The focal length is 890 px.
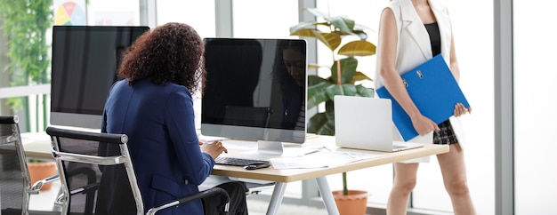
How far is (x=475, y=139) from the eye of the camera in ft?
17.2

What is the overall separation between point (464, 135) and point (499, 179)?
3.44 feet

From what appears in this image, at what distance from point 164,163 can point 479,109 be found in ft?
8.41

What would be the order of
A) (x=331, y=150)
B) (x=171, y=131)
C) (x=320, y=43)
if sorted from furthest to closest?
(x=320, y=43)
(x=331, y=150)
(x=171, y=131)

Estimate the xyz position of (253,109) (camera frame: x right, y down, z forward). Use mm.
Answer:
(-109, 10, 3811)

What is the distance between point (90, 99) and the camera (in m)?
4.29

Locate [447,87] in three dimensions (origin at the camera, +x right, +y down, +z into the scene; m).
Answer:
(0.75, -0.09, 3.96)

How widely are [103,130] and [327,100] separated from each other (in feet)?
6.44

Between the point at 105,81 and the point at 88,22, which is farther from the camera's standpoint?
the point at 88,22

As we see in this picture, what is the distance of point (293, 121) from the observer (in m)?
3.69

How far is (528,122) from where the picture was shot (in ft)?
16.2

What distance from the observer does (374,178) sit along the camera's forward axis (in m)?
5.72

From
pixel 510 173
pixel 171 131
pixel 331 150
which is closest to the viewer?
pixel 171 131

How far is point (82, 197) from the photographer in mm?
3195

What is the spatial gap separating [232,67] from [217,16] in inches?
97.7

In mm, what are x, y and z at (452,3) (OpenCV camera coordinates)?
(1026, -617, 5242)

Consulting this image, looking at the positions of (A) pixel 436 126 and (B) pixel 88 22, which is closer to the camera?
(A) pixel 436 126

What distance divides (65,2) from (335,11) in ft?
6.20

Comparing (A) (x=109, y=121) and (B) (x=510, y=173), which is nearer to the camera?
(A) (x=109, y=121)

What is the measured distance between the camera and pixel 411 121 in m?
4.02

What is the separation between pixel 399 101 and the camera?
3990mm

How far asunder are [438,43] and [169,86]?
144cm

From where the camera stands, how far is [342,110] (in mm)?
3709
